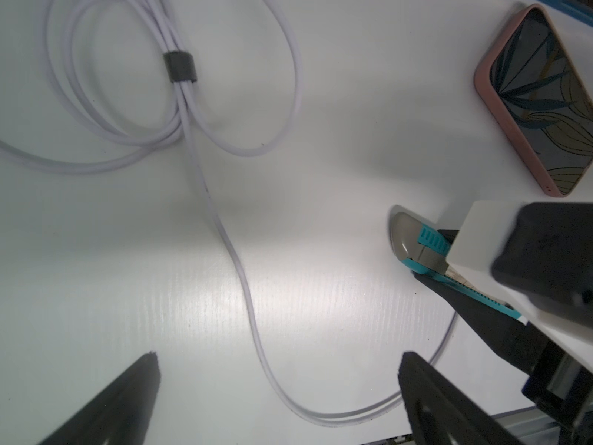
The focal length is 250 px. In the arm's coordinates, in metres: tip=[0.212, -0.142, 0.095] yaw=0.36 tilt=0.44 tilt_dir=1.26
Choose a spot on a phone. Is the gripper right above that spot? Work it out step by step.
Phone: at (527, 81)
Where the gripper would land: (245, 282)
Gap right in the image ≈ 0.227 m
Gap up in the image ≈ 0.139 m
Image right, in the arm's axes = (cos(yaw), sin(yaw)) = (cos(0.36), sin(0.36)) = (0.936, 0.352)
Image up, in the arm's axes = (-sin(yaw), cos(yaw)) = (-0.352, 0.936)
Move = gap right · image right + gap up · image up = 0.227 · (0.936, 0.352) + 0.139 · (-0.352, 0.936) = (0.164, 0.210) m
Target = tip + move = (0.212, -0.142) + (0.164, 0.210) = (0.376, 0.068) m
Length of the move = √(0.164² + 0.210²) = 0.266 m
Lined up (within 0.02 m)? 0.266 ≥ 0.02, so no
